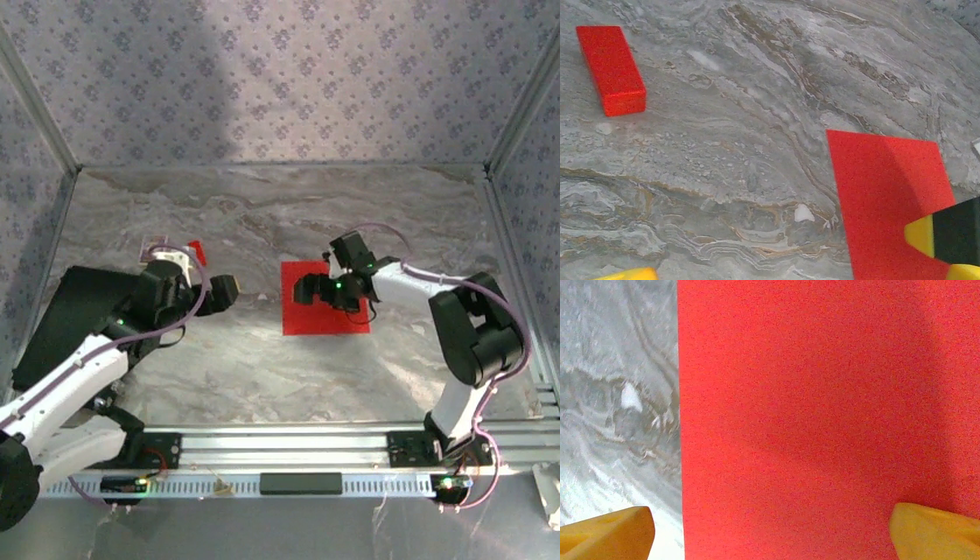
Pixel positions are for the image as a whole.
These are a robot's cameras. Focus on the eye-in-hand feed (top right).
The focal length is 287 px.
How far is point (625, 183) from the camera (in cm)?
21.2
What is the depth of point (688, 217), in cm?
22.4
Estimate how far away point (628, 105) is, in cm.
21.9
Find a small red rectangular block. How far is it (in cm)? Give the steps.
Location: (611, 71)
Endpoints: (592, 75), (633, 60)
Size in the image = sqrt((633 - 592)^2 + (75 - 60)^2) = 44 px
Real size ≈ 3.1 cm
Distance = focal length * real size / size in the image = 287 * 3.1 / 44 = 20.2 cm
